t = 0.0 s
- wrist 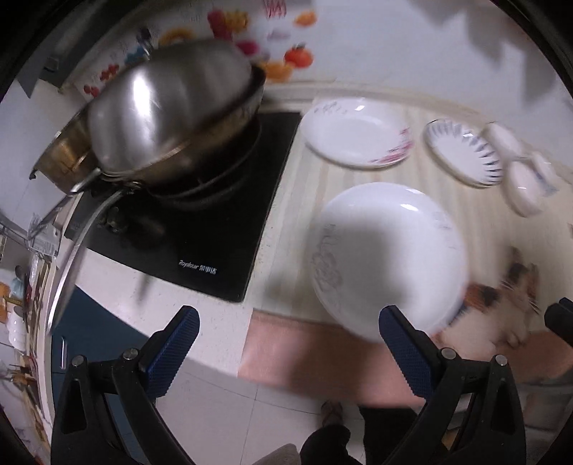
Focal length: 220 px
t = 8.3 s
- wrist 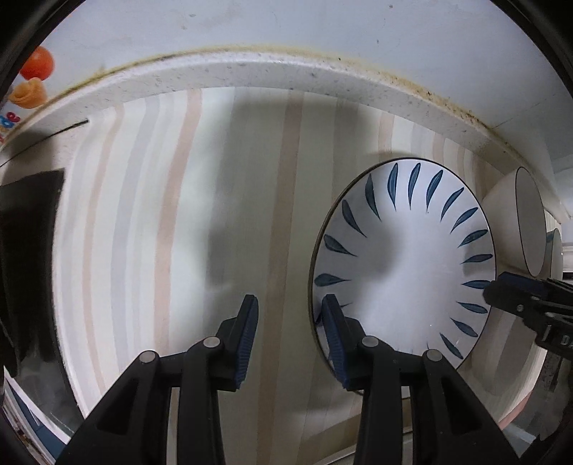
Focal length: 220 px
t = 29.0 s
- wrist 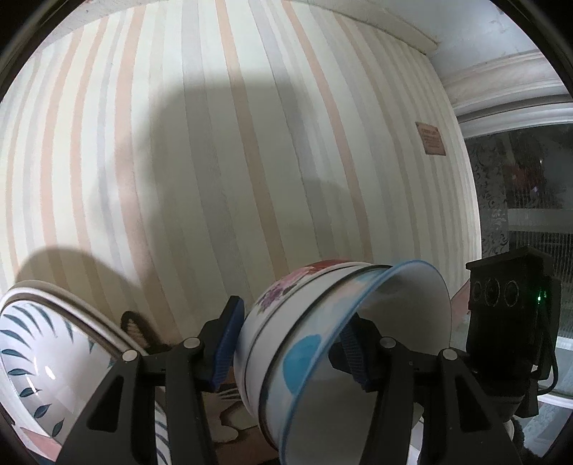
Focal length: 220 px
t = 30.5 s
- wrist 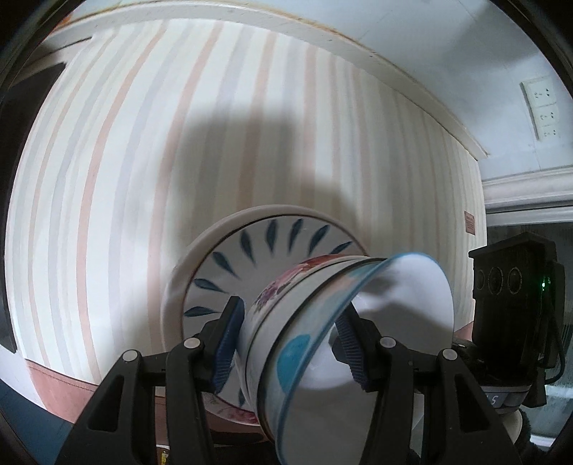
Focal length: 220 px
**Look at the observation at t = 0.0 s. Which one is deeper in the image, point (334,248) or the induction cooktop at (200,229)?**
The induction cooktop at (200,229)

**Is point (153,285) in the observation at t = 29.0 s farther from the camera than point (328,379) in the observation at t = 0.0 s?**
No

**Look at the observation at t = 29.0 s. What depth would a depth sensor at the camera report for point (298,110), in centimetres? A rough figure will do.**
16 centimetres

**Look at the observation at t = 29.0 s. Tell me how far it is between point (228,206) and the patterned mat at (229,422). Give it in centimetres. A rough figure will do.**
20 centimetres

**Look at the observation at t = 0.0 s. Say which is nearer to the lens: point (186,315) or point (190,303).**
Point (186,315)

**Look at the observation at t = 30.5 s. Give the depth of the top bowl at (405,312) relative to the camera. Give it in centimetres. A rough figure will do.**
12 centimetres

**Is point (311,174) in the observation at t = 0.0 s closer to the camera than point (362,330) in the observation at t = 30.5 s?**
No

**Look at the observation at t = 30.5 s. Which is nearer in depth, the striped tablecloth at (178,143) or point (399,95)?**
The striped tablecloth at (178,143)

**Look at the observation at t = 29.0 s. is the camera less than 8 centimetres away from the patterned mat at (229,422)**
No

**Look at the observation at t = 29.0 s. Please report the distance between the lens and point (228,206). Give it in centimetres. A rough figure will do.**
15 centimetres

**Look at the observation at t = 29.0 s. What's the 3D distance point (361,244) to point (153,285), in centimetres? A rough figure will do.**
18 centimetres

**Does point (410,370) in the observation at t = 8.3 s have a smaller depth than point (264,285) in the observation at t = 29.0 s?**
Yes

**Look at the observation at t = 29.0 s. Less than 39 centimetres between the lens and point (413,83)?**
Yes

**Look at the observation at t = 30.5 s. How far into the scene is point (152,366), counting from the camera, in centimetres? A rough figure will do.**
6 centimetres

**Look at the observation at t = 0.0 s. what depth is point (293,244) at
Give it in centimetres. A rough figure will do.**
29 centimetres

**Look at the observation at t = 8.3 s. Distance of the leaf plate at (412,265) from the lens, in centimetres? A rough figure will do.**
16 centimetres

